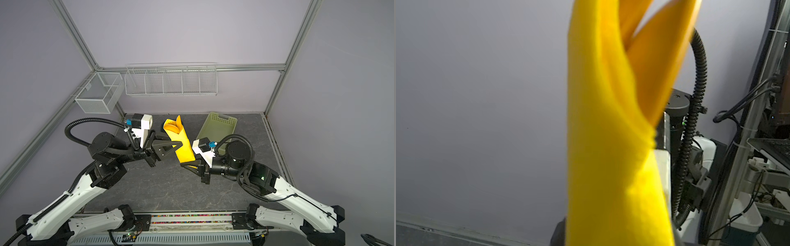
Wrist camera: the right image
For this image, determine the depth of the spot at (597, 59). Measure in cm. -> Around 6.7cm.
Q: distance between the spot at (597, 59) and the spot at (465, 205)? Measure in cm. -> Around 85.6cm.
What depth does the camera see the spot at (779, 26) at? Measure in cm. -> Around 61.5cm.
In three-dimensional space, how far apart are the spot at (472, 5) and the spot at (418, 74)? Measure in cm. -> Around 21.4cm.
The spot at (575, 239) or the spot at (418, 74): which one is nearer the camera? -> The spot at (575, 239).
